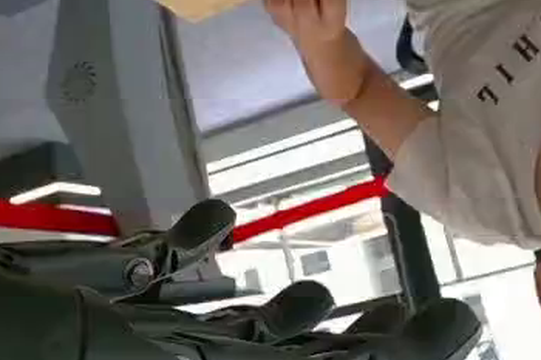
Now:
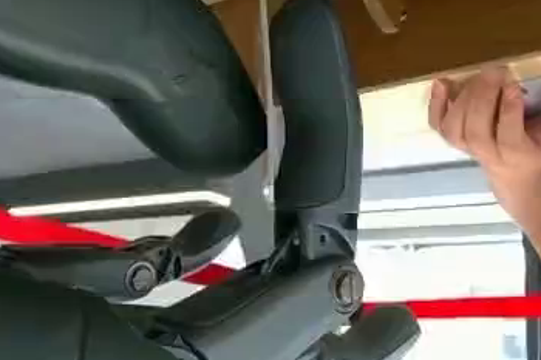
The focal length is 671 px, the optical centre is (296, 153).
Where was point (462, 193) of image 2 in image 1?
[305, 129]
